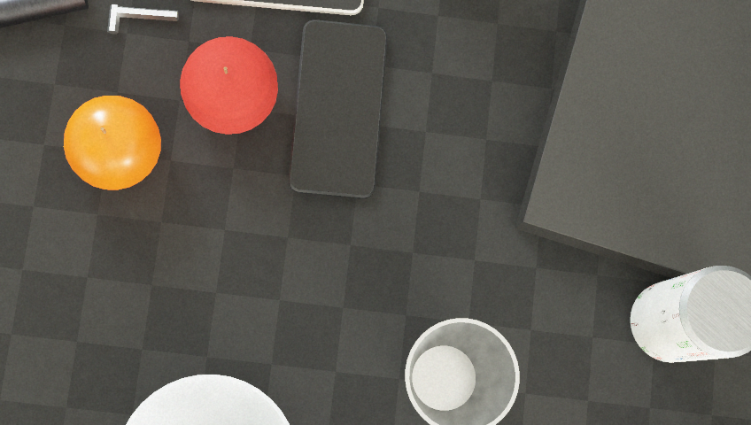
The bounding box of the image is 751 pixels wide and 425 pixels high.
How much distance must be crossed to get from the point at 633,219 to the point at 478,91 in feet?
0.550

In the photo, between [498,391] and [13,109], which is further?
[13,109]

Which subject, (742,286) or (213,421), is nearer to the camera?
(742,286)

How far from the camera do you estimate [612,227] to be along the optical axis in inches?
33.08

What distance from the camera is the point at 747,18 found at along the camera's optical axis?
879 mm

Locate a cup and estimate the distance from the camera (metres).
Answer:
[462,374], 0.843 metres

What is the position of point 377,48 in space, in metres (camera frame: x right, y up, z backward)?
(0.002, 0.138, -0.880)

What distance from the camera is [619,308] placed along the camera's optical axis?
86.5 cm

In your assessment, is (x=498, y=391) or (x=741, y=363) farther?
(x=741, y=363)

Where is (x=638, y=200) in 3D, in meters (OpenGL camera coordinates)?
(0.212, 0.010, -0.846)

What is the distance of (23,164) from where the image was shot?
85.1cm

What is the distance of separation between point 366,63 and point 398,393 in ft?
0.898

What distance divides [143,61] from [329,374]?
0.987 ft

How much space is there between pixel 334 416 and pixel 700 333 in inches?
11.36

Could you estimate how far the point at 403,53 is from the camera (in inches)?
35.02

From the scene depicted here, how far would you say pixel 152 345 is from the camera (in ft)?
2.735

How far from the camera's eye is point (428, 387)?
83.9 centimetres

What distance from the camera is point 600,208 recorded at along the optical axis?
2.764 feet

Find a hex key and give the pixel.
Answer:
[137,14]
